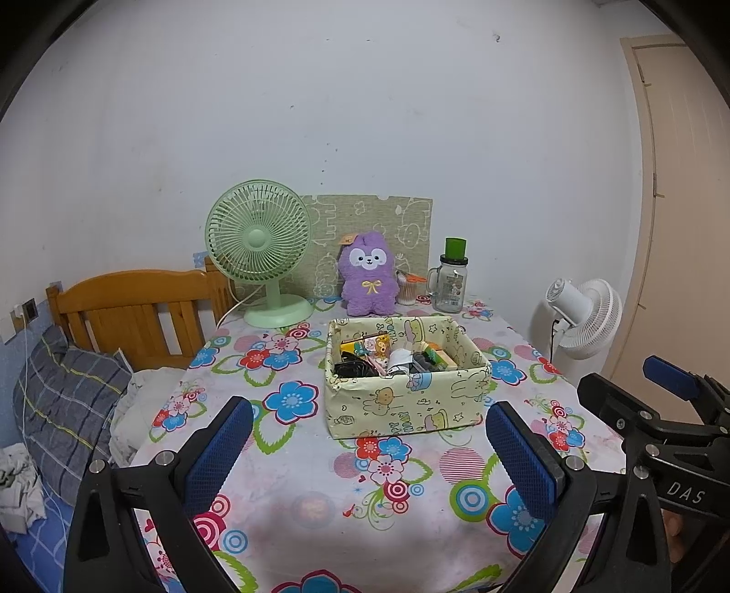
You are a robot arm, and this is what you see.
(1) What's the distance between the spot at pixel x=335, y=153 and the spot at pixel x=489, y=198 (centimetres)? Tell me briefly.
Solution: Approximately 46.1cm.
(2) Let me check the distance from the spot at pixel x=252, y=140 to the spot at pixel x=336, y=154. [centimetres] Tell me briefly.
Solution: ~23.2cm
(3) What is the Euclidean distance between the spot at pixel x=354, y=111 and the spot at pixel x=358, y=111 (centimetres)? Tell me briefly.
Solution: 1.2cm
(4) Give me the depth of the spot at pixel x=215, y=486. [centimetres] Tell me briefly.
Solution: About 7.2cm from the camera.
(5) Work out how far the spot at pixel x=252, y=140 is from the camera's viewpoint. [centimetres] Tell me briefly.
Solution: Roughly 58.4cm from the viewpoint.
